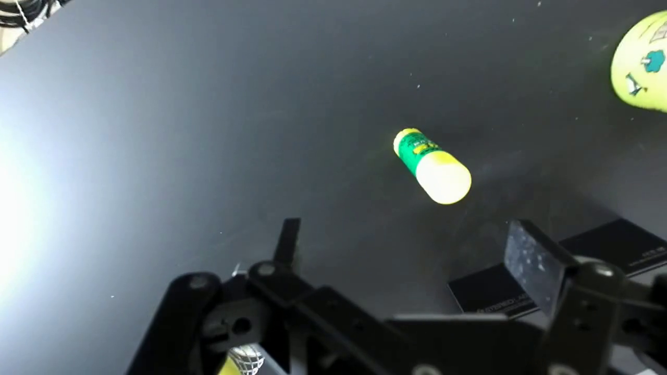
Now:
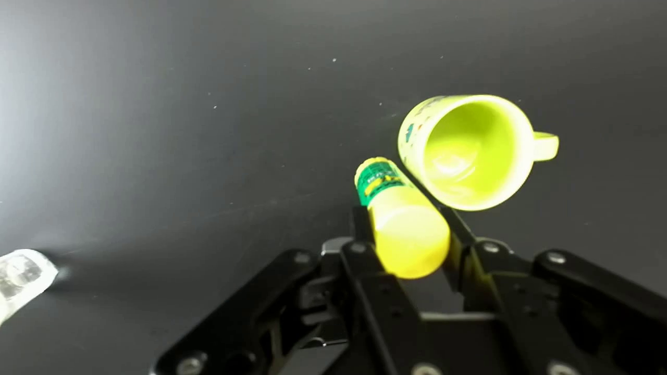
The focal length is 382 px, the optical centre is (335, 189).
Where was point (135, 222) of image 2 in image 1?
[356, 214]
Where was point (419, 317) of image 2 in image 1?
on the gripper
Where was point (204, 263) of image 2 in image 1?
[425, 237]
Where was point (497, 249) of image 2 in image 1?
on the gripper
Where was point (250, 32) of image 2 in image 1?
out of view
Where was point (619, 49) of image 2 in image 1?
out of view
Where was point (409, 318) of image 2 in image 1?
on the gripper
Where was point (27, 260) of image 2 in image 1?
hidden
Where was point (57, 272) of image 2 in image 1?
hidden
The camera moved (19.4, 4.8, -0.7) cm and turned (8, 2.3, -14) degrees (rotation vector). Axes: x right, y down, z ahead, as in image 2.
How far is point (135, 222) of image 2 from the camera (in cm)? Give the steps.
In image 1: (356, 214)
Lens distortion: small
With the camera's turn undone = (356, 214) rotated by (-8, -2.3, 14) degrees = (328, 270)
Disparity in x = 328 - 135 = 193 px
Pixels from centre = 328 - 335 = -7 px
Depth = (focal length * move right - pixels from centre * move ahead) / disparity = (382 * 19.4 - (-7) * (-0.7)) / 193 = (7410.8 - 4.9) / 193 = 7405.9 / 193 = 38.4 cm
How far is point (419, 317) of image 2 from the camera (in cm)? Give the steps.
In image 1: it moves with the camera, so can't triangulate
Estimated depth ≈ 8.8 cm
